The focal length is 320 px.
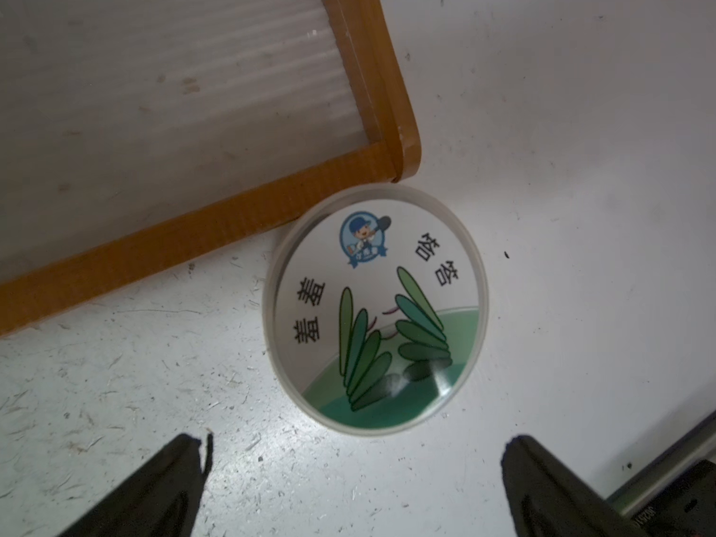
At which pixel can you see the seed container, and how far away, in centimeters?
[373, 313], 10.9 centimeters

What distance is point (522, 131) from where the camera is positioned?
21.8 cm

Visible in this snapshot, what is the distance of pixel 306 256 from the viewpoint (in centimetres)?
10.2

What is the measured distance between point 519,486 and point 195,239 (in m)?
0.15

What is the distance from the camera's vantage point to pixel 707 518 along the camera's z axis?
276 millimetres

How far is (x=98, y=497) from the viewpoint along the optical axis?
16.7cm

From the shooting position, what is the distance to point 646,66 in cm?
24.2

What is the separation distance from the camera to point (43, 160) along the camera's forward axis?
15.1 cm

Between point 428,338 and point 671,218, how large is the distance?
0.28 metres

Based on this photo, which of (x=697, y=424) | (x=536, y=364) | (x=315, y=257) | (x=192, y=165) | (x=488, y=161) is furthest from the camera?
(x=697, y=424)

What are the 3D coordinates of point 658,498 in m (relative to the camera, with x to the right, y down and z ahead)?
(0.254, 0.182, 0.269)

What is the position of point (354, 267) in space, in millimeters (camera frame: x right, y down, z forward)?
(-1, 0, 106)

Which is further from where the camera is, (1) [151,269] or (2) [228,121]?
(2) [228,121]

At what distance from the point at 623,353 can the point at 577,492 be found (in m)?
0.25

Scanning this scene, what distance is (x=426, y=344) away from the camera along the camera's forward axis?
115 millimetres

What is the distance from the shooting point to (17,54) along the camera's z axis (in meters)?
0.15

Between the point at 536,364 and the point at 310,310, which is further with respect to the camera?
the point at 536,364

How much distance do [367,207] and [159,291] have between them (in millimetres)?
129
